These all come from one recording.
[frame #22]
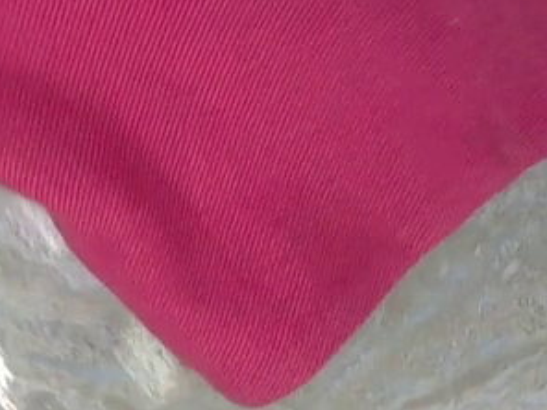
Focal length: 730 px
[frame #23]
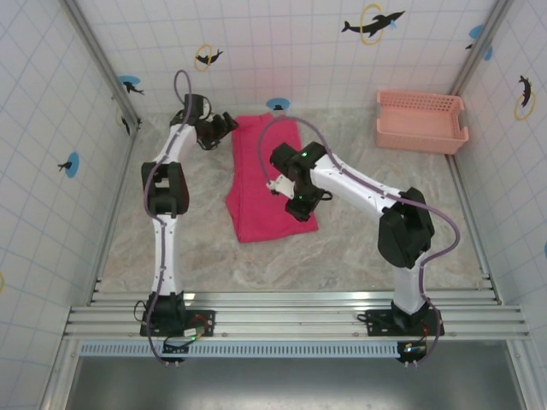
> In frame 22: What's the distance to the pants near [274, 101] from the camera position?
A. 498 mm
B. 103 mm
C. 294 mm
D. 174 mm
D
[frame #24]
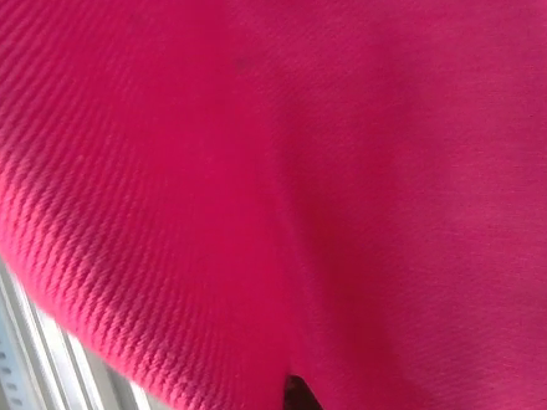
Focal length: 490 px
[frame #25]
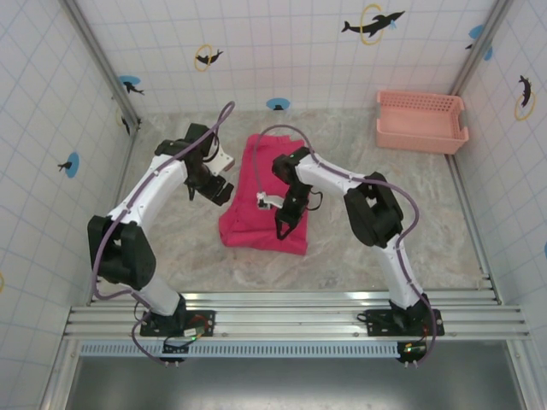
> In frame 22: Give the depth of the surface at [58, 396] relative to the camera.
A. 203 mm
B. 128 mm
A
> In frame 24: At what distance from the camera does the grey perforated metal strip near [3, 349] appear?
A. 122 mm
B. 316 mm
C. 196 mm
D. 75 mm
B
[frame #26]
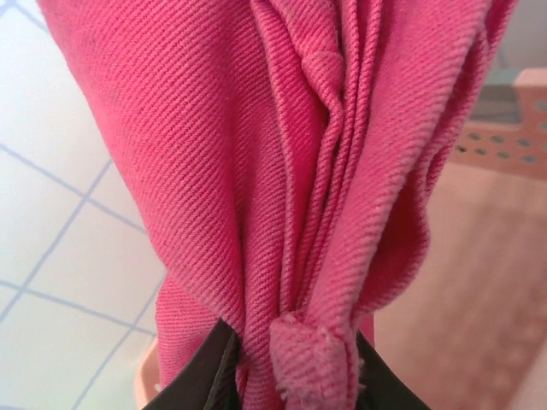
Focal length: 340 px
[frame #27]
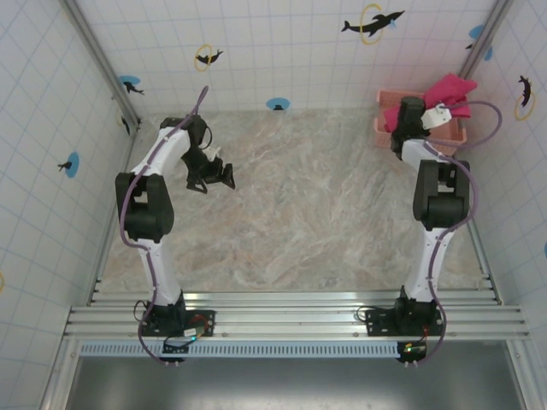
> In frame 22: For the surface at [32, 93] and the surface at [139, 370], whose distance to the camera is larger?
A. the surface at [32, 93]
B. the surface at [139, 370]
B
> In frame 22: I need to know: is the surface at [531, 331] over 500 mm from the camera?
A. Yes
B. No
B
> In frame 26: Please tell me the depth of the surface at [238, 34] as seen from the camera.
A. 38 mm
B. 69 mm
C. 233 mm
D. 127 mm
B
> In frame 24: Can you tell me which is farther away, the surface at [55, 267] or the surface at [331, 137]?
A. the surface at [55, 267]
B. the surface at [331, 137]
B
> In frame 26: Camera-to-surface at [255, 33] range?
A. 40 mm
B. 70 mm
B
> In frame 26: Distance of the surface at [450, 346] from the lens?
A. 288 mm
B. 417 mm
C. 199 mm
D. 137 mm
C
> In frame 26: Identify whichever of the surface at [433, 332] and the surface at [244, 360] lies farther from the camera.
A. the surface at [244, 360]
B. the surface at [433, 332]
B
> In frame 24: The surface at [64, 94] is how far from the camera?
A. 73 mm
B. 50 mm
A
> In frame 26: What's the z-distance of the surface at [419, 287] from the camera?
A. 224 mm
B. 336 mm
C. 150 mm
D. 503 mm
A
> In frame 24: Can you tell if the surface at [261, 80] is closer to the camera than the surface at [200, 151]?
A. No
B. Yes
A
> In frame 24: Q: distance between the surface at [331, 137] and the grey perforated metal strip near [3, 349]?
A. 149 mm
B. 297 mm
B
